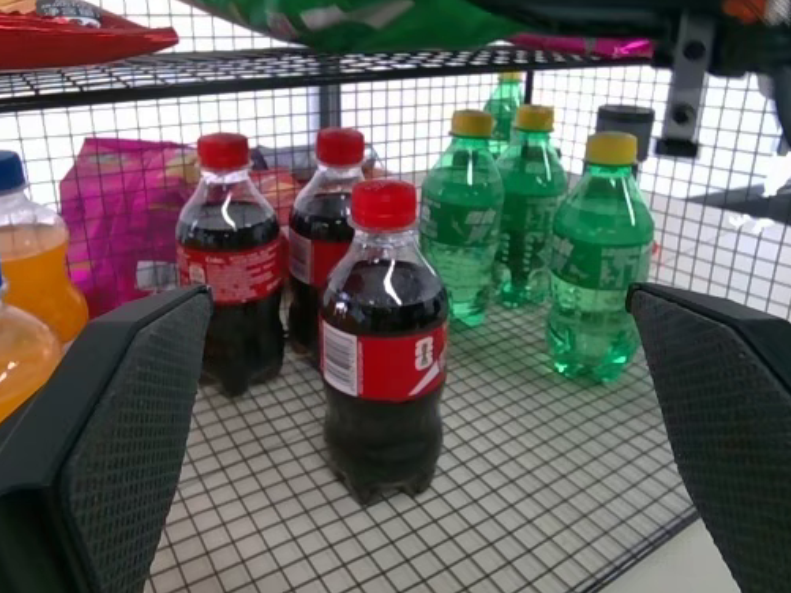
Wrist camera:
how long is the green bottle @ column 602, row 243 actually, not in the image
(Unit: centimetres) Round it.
Somewhere around 15 cm.

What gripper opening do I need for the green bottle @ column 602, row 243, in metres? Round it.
Maybe 0.06 m.

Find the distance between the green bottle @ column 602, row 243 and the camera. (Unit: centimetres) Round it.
The camera is 36 cm from the green bottle @ column 602, row 243.

